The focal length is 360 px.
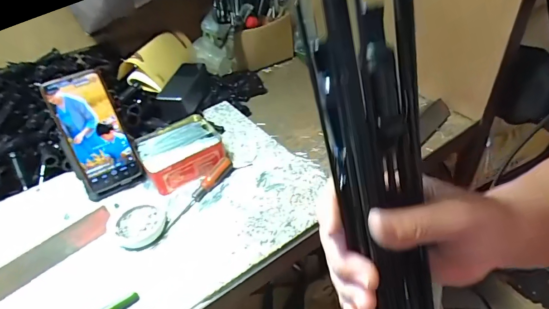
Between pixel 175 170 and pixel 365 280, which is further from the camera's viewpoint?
pixel 175 170

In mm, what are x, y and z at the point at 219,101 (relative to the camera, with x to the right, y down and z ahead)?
(-113, -109, 736)

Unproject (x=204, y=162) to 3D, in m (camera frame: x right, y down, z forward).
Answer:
(-0.108, 0.013, 0.552)

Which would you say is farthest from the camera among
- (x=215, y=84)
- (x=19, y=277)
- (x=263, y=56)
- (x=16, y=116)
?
(x=263, y=56)

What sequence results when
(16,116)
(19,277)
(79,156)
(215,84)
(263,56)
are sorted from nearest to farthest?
(19,277)
(79,156)
(16,116)
(215,84)
(263,56)

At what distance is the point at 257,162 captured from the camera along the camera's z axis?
1.892 feet

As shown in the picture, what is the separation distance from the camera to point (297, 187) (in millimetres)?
524

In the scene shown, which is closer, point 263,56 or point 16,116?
point 16,116

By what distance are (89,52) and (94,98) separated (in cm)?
29.7

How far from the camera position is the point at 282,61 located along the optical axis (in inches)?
34.98

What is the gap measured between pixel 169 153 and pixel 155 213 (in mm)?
115

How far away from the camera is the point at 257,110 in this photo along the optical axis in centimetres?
72.1

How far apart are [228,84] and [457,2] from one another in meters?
0.471

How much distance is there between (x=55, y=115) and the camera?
0.505m

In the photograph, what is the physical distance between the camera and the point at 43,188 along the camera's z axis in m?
0.595

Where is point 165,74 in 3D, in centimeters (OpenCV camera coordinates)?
(-26.9, -19.8, 87.9)

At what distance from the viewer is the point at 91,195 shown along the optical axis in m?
0.546

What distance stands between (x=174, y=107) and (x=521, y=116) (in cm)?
61.7

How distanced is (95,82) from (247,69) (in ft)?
1.364

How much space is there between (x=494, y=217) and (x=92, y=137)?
510mm

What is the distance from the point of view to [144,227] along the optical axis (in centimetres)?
48.7

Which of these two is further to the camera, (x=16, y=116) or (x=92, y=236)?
(x=16, y=116)

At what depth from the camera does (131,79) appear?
681 millimetres
